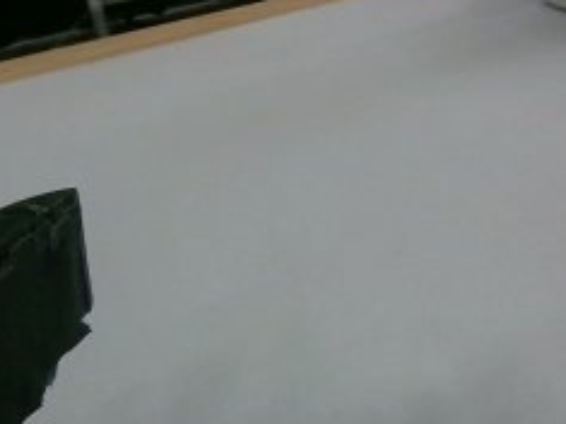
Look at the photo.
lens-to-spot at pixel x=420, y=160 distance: 28.3 centimetres
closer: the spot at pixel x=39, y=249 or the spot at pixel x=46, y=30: the spot at pixel x=39, y=249
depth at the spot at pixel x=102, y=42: 48.3 centimetres
